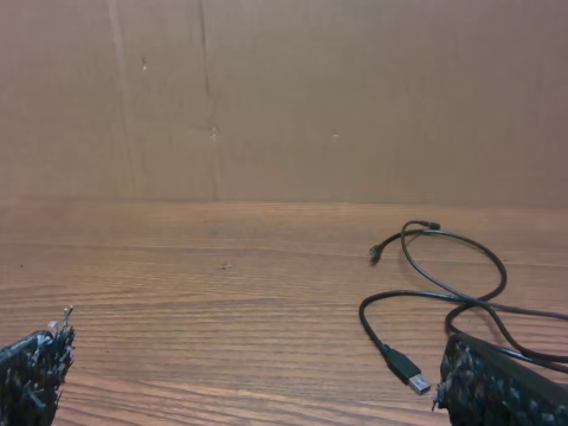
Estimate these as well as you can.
Query: which direction should the robot hand go, and how much, to face the silver-tipped plug at (414, 381) straight on
Result: 12.3 cm right, 17.5 cm down
Query: How far is it, along the gripper's heading, from the fingertips to the silver-tipped plug at (414, 381)?
Result: 14.7 cm
